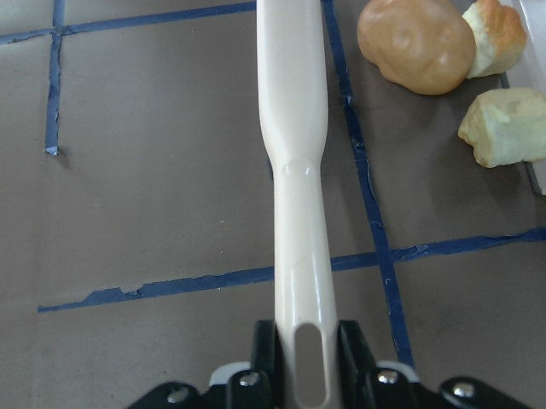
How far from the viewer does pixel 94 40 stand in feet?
1.14

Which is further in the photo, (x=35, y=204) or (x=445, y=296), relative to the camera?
(x=35, y=204)

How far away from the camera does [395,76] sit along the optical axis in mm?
302

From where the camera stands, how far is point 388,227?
291 millimetres

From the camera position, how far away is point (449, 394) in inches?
4.06

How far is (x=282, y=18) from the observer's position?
8.51 inches

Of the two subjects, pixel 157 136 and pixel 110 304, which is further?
pixel 157 136

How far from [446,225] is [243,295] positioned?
157mm

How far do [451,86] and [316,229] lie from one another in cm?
19.3

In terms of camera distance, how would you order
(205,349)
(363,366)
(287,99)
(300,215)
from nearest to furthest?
(363,366) < (300,215) < (287,99) < (205,349)

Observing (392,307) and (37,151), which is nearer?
(392,307)

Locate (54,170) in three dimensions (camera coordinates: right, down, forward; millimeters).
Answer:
(-175, -28, 312)

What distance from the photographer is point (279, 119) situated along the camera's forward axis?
0.641 feet

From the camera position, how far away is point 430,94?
306mm

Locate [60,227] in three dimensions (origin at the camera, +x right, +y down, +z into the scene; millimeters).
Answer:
(-162, 17, 298)

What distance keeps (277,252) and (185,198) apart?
15.2cm

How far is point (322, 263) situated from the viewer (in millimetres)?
163

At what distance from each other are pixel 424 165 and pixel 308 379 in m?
0.21

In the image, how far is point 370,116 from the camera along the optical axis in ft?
1.04

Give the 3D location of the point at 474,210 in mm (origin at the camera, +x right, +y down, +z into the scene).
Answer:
(148, 4, 293)

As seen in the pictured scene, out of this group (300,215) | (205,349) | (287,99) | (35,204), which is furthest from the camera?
(35,204)

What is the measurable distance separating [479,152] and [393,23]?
0.11 m

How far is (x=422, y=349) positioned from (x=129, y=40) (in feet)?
1.12
